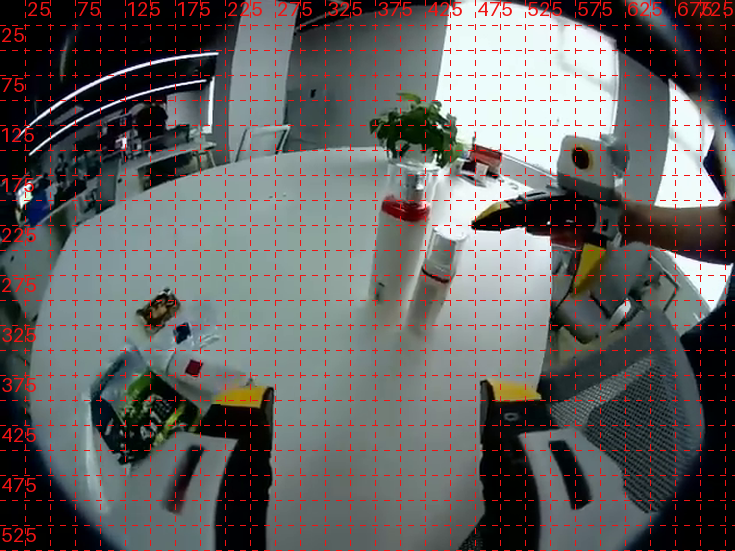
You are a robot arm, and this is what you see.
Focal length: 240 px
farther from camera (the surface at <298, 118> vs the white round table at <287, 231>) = the surface at <298, 118>
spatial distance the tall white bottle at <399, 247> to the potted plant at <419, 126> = 0.79 m
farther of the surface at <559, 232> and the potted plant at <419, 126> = the potted plant at <419, 126>
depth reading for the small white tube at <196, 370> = 0.15 m
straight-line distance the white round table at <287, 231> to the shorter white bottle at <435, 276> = 0.30 m
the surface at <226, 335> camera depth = 0.22 m
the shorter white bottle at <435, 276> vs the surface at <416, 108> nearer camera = the shorter white bottle at <435, 276>
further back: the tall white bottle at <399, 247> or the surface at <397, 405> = the tall white bottle at <399, 247>
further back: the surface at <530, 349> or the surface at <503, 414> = the surface at <530, 349>
